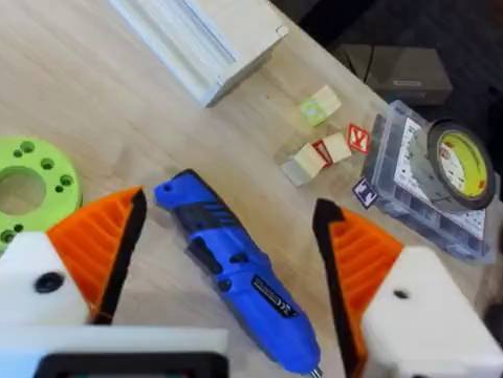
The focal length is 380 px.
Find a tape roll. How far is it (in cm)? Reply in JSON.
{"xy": [451, 162], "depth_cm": 47.2}
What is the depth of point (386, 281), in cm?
15.5
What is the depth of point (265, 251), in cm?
37.7
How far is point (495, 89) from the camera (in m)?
2.288
